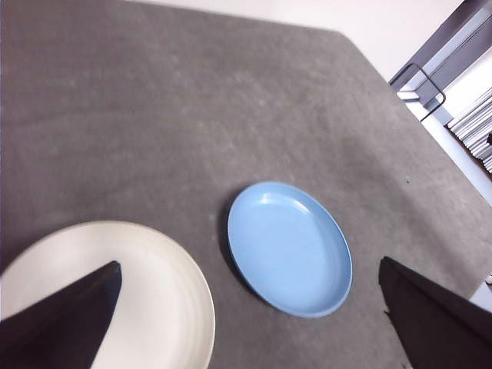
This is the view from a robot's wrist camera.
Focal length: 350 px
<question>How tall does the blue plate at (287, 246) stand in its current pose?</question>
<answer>Its top is 2.2 centimetres up.</answer>
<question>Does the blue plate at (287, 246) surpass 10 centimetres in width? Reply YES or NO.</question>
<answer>YES.</answer>
